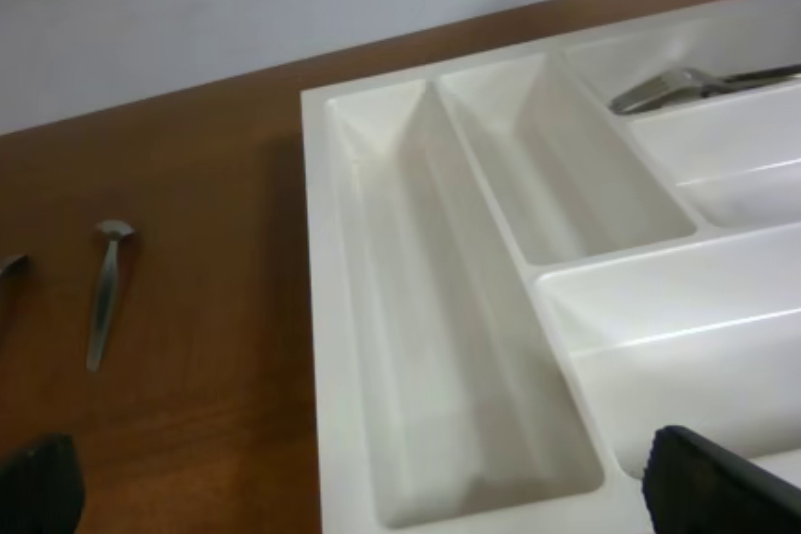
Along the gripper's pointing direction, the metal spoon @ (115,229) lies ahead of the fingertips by 304 mm.
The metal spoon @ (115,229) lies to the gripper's left.
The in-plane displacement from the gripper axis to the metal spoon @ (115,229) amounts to 175 mm left and 96 mm down.
